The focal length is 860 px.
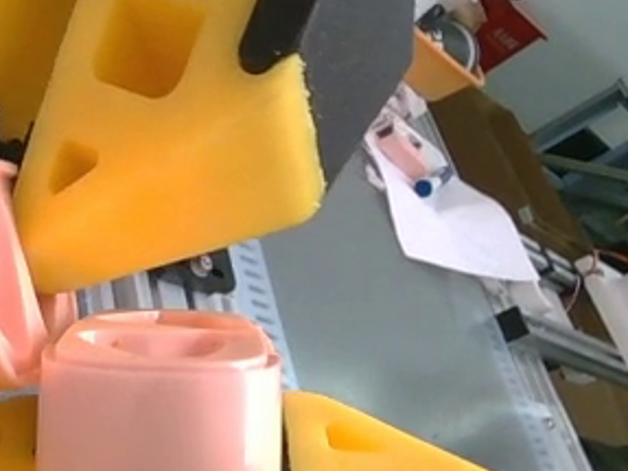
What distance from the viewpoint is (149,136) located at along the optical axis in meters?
0.083

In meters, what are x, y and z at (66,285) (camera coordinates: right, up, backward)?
(-0.027, -0.006, -0.093)

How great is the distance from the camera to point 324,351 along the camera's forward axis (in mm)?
609

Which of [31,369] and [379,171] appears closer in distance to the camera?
[31,369]

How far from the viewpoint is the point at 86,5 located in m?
0.085

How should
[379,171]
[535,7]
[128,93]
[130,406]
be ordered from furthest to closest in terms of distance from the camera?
[535,7] → [379,171] → [128,93] → [130,406]

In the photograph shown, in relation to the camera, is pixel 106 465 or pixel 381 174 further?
pixel 381 174

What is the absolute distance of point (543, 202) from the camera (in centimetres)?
324.6

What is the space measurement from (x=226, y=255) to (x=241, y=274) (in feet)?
0.082

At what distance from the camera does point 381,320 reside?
2.318 feet

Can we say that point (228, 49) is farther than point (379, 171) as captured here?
No

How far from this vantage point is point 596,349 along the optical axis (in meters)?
1.038

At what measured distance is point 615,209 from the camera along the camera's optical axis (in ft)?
12.389

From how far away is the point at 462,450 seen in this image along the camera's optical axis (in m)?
0.708

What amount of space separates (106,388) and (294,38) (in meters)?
0.036

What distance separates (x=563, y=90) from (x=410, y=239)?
3.033 m

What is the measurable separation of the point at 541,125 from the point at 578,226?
47.1 cm

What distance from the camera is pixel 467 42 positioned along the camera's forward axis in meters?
1.019

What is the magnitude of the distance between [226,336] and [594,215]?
3909 mm

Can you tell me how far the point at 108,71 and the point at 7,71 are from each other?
0.017 meters

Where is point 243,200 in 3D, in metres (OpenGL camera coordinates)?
(-0.008, 0.004, -0.095)

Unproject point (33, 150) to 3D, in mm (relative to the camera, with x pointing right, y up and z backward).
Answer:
(-29, 9, -86)

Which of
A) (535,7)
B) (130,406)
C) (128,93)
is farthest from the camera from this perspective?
(535,7)
